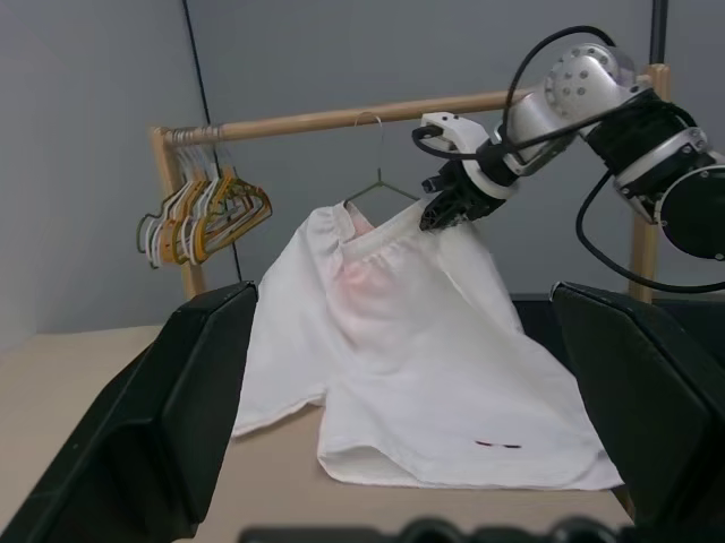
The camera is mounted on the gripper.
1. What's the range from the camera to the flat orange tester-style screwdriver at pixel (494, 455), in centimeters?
Not in this picture.
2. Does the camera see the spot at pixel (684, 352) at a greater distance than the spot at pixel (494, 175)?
No.
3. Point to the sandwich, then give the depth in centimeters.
No sandwich visible.
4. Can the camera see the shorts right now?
Yes.
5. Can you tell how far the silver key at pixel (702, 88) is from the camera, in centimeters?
Not visible.
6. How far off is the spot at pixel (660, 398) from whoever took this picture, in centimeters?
6.7 cm.
